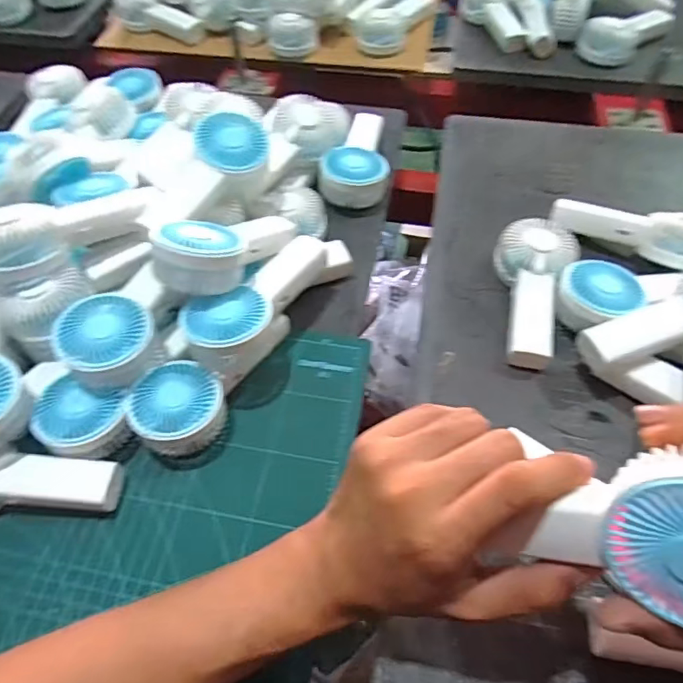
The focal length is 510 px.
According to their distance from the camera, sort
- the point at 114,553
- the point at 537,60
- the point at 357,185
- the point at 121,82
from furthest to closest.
the point at 537,60
the point at 121,82
the point at 357,185
the point at 114,553

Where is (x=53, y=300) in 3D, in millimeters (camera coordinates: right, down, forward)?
(-212, -30, 378)

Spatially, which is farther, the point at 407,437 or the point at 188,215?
the point at 188,215

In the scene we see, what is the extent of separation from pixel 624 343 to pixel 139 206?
1.236ft

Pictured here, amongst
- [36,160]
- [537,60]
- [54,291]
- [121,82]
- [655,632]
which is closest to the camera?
[655,632]

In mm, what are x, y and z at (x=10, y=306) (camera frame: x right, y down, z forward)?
(-239, -25, 370)

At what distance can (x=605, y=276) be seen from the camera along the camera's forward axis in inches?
16.40

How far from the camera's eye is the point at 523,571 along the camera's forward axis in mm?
230

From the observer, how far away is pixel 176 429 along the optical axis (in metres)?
0.355

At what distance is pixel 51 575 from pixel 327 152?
0.425 meters

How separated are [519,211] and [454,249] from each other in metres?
0.094

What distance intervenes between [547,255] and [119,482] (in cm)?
38.1

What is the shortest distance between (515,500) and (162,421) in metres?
0.245

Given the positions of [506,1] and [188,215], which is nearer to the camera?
[188,215]

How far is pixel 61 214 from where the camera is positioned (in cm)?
37.7

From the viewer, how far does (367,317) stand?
1.463 feet

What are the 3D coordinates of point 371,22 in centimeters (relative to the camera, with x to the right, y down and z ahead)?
(4.0, -42.6, 68.5)

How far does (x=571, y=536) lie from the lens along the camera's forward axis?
0.211 metres

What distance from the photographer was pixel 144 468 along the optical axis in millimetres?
372

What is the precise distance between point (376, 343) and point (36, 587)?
29.1cm

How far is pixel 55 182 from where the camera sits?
428 mm

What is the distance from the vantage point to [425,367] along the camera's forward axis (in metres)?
0.415
